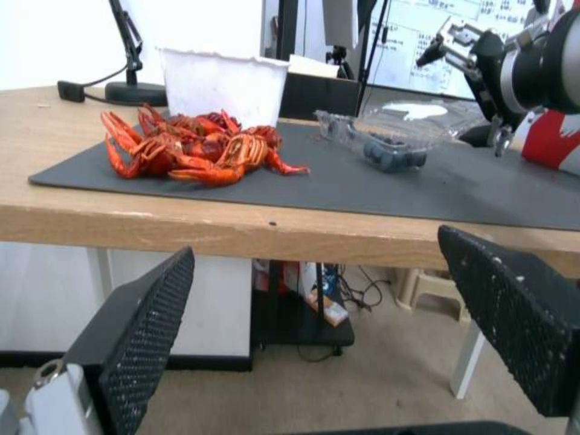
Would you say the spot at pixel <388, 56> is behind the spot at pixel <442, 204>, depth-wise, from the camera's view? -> Yes.
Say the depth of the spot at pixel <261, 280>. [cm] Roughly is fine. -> 128
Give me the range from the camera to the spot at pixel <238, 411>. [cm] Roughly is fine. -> 100
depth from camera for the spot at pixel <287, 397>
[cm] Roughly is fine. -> 106
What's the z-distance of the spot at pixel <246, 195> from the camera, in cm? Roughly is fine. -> 27
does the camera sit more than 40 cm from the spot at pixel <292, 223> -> No.
